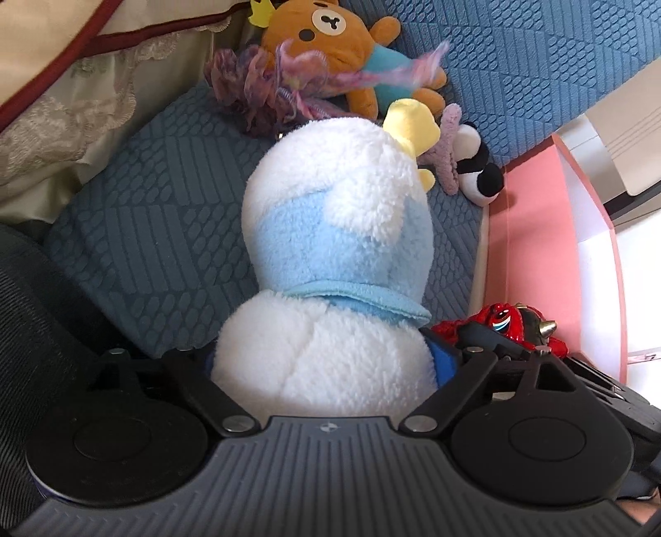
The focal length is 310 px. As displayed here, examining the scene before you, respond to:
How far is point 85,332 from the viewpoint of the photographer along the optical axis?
15.6 centimetres

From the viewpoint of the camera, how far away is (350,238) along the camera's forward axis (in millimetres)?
103

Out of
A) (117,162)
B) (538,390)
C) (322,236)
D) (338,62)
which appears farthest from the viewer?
(338,62)

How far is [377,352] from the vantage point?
93 mm

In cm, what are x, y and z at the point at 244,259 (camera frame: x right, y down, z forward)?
(-6.7, -0.5, 22.6)

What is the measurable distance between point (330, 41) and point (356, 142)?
216mm

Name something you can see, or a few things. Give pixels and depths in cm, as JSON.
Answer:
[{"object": "white-and-blue plush duck", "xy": [330, 247], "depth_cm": 10.3}]

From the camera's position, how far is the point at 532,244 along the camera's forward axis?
0.986 ft

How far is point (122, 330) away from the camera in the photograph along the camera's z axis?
172mm

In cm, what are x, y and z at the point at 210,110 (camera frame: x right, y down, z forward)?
(-11.4, -14.4, 24.3)

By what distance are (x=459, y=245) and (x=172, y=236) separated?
0.294 meters

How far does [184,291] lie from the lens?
0.200m

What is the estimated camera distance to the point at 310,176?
0.364ft

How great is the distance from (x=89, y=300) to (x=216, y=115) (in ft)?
0.626

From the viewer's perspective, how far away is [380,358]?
0.300 feet

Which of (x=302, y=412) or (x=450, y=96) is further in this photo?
(x=450, y=96)

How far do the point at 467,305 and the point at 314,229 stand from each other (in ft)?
0.896

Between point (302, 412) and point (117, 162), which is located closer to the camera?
point (302, 412)
